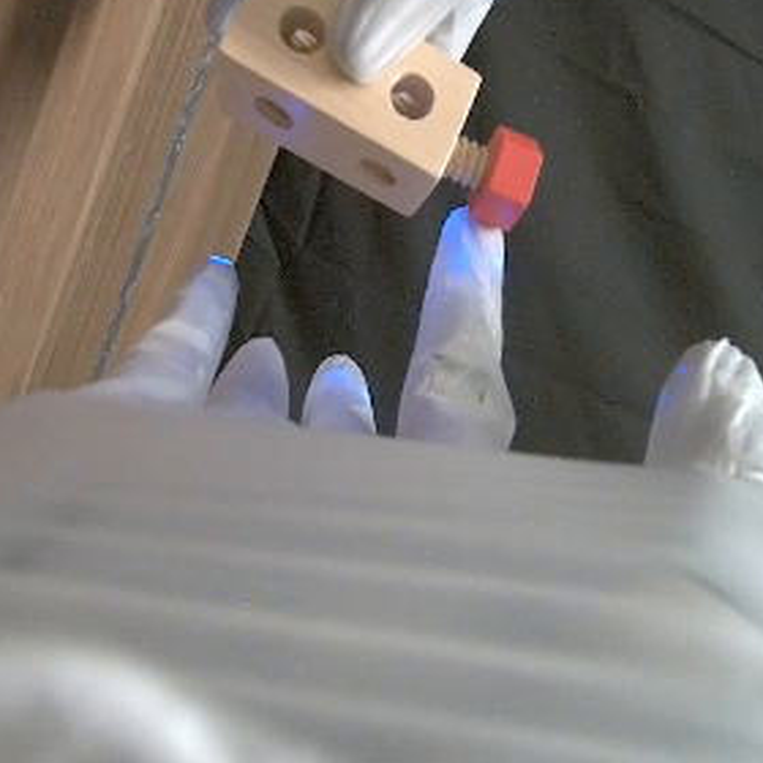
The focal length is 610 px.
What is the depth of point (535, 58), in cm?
63.8
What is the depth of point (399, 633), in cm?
6.0
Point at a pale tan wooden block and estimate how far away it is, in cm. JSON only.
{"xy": [371, 129], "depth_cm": 15.1}
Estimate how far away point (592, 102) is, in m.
0.646
